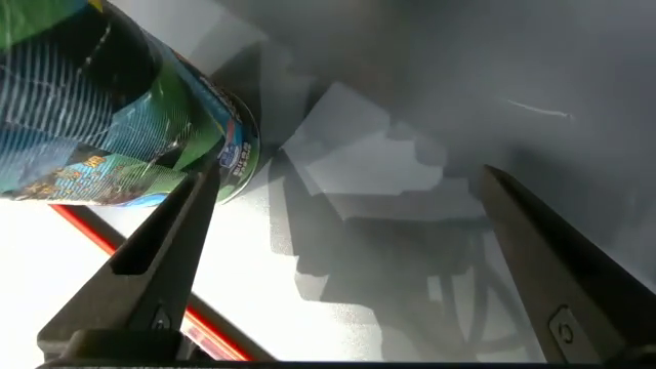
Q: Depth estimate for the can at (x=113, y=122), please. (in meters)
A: 0.090 m
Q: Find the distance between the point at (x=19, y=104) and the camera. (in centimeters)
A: 7.0 cm
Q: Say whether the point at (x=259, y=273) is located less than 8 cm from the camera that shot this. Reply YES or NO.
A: NO
